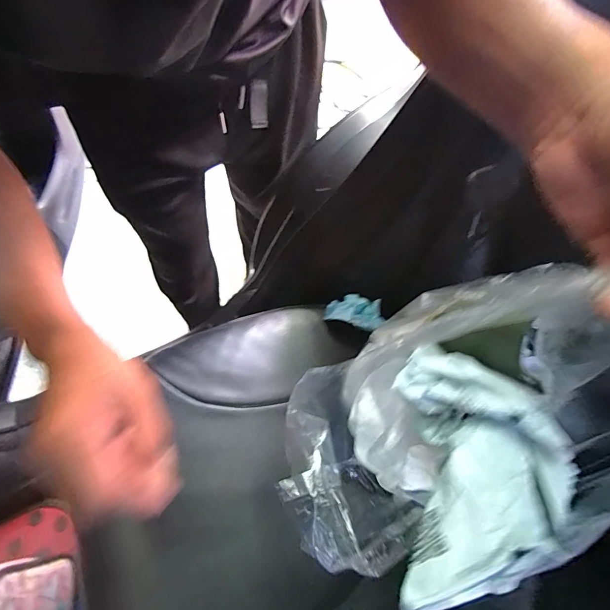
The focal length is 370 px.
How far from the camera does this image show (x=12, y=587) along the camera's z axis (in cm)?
45.6

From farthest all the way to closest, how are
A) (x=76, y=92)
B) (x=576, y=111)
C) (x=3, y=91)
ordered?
(x=3, y=91)
(x=76, y=92)
(x=576, y=111)

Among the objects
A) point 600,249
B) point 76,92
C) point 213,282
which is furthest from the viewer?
point 213,282

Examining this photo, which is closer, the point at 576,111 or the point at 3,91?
the point at 576,111

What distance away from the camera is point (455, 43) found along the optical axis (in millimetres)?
242

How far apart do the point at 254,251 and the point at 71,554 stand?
1.905 feet

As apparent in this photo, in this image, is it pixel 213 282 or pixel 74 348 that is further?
pixel 213 282

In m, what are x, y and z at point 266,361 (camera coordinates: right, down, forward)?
(-0.046, 0.066, 0.435)

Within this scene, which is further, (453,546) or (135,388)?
(135,388)

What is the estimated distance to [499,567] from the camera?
0.615 feet

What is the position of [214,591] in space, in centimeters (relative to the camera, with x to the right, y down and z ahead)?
(-8.0, 24.9, 33.1)

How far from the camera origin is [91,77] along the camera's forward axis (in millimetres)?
474

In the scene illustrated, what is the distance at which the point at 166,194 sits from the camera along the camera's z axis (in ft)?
1.985

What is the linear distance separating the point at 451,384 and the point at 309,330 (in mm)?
249

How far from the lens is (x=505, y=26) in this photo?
21.2 centimetres

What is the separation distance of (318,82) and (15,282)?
20.10 inches

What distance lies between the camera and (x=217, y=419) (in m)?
0.386

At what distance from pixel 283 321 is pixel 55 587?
48.8 cm

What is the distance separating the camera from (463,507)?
0.206m

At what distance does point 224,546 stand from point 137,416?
169mm

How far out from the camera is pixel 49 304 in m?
0.299

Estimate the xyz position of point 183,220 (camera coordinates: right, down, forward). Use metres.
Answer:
(-0.219, -0.151, 0.646)

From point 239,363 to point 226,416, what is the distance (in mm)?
60
